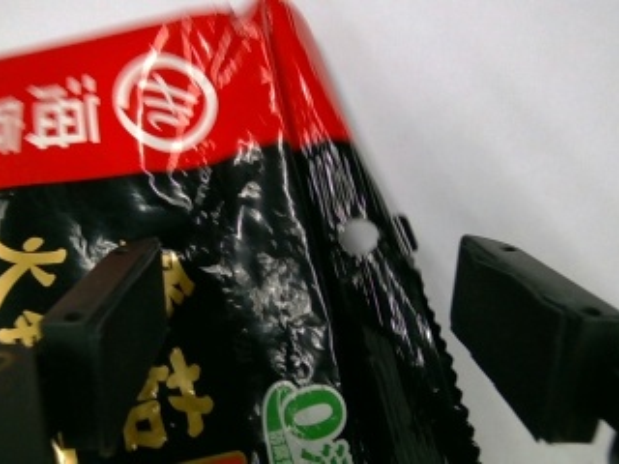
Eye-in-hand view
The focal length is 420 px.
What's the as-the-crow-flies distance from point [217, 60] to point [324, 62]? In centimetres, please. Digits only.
4.4
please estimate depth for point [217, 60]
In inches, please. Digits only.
4.5
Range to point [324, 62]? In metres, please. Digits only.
0.145
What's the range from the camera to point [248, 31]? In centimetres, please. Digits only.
11.7
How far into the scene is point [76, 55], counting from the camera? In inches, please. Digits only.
4.1
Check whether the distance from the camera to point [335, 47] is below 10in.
yes
